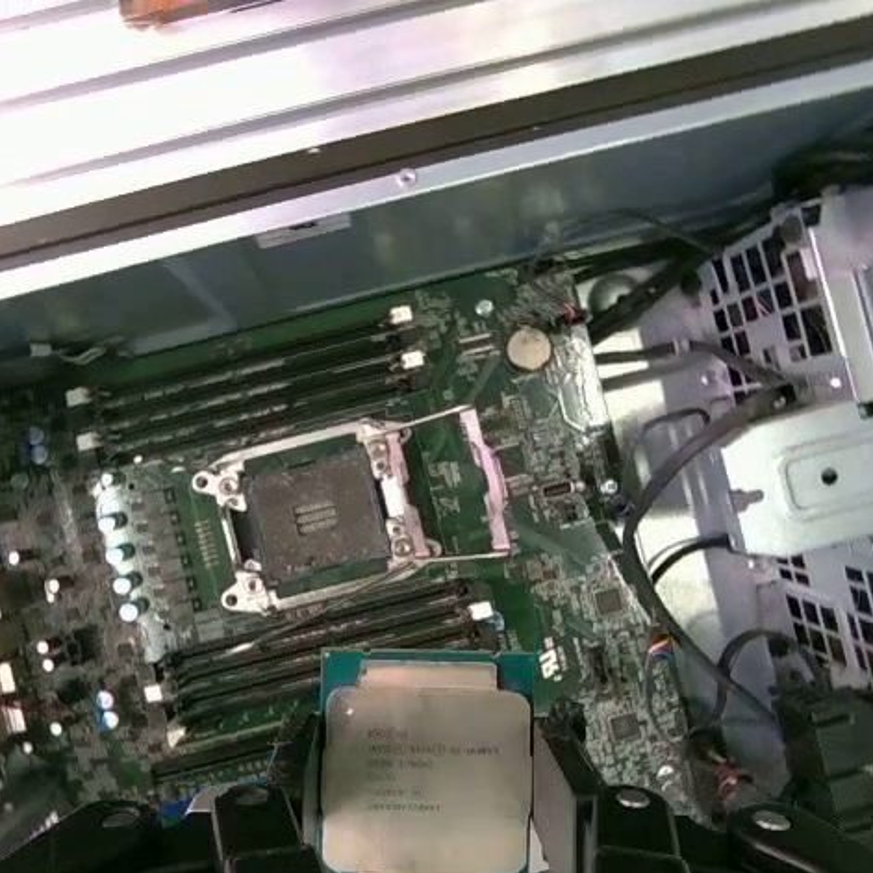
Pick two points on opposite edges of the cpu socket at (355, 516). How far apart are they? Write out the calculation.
Actual size ≈ 7.3 cm
Edges: (333, 427), (372, 582)
Size in pixels = sqrt((372 - 333)^2 + (582 - 427)^2) = 160 px
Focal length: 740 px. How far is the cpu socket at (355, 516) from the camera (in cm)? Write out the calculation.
Depth = focal length * actual size / size in pixels = 740 * 7.3 / 160 = 33.8 cm
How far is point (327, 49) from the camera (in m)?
0.36
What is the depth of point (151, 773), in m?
0.34
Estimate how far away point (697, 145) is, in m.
0.24
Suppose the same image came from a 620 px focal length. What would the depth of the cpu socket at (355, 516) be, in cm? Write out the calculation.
Depth = focal length * actual size / size in pixels = 620 * 7.3 / 160 = 28.3 cm
